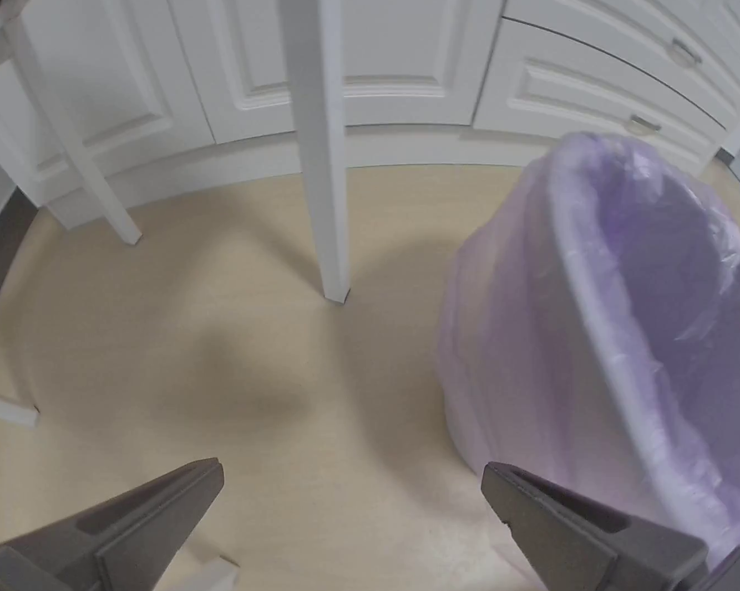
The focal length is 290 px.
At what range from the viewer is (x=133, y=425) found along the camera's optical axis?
25.0cm

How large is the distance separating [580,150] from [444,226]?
1.000ft

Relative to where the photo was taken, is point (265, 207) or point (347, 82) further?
point (265, 207)

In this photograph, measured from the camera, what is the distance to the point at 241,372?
295 millimetres

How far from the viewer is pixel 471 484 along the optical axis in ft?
0.804

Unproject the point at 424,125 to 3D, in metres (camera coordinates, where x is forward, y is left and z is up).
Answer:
(0.431, -0.089, 0.276)

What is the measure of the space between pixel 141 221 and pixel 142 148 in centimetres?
13.4

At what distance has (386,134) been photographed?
0.439m

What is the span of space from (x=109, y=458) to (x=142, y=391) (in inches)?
3.76

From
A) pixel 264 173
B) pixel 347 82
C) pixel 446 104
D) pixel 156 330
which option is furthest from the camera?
pixel 264 173

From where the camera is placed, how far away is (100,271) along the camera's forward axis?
36.2cm

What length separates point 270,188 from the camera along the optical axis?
45.5 cm

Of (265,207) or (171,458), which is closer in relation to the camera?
(171,458)

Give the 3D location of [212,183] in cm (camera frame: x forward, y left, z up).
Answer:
(45.1, 27.4, 20.3)

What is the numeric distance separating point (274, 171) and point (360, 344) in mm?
340

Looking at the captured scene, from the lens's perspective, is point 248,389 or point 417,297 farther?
point 417,297

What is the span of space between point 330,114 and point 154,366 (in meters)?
0.336

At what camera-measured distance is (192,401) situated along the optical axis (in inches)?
10.75

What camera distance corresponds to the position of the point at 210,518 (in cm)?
21.1

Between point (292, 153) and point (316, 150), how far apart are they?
307 millimetres

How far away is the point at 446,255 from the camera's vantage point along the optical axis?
0.394 m

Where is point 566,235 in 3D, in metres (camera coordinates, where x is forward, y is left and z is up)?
(0.090, -0.069, 0.022)

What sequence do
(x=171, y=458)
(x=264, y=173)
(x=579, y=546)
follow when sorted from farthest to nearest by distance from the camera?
(x=264, y=173) → (x=171, y=458) → (x=579, y=546)
